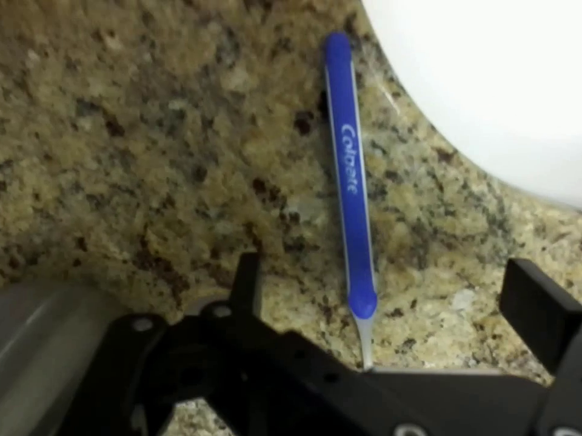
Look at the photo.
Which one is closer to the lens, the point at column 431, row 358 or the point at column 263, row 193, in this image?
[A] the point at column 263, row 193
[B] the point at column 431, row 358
A
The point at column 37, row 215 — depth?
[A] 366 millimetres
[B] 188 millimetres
B
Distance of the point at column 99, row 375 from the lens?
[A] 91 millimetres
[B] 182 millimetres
A
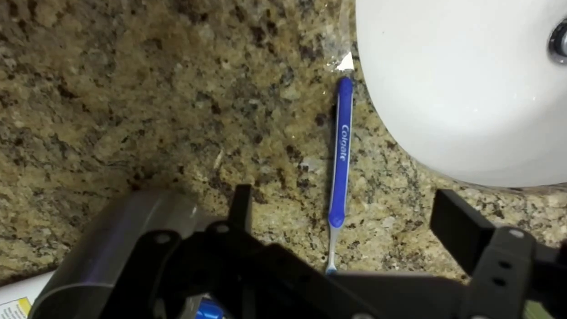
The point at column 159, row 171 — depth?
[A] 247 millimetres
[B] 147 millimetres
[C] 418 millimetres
A
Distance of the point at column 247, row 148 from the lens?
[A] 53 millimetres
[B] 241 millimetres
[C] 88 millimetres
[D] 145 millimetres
B
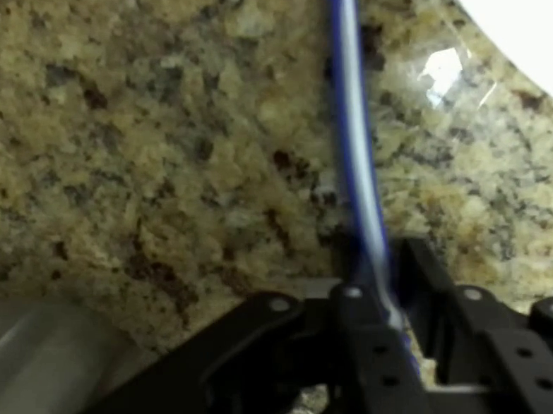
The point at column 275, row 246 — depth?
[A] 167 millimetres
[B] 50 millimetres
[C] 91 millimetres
A
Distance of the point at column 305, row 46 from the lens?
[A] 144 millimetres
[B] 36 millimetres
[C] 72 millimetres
A
